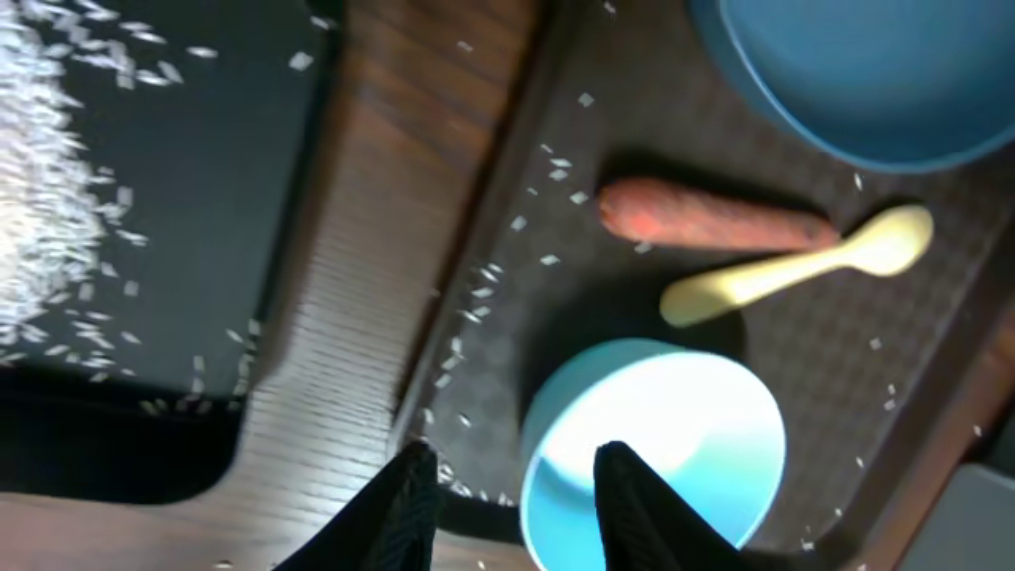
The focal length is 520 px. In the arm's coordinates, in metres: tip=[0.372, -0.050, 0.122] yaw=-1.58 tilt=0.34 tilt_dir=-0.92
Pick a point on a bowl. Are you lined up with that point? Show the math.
Bowl: at (666, 429)
Going straight down, the gripper lands at: (426, 291)
Offset right in the picture ≈ 0.117 m
Offset up in the picture ≈ -0.076 m
Picture right, in the arm's axes = (cos(yaw), sin(yaw)) = (cos(-1.58), sin(-1.58)) = (-0.009, -1.000)
Picture up, in the arm's axes = (-sin(yaw), cos(yaw)) = (1.000, -0.009)
Move = offset right × picture right + offset up × picture up = 0.117 × (-0.009, -1.000) + (-0.076) × (1.000, -0.009) = (-0.077, -0.116) m
New position = tip + move = (0.372, -0.050) + (-0.077, -0.116) = (0.295, -0.166) m
Distance to move = √((-0.077)² + (-0.116)²) = 0.139 m
Lined up (within 0.02 m)? 0.139 ≥ 0.02, so no
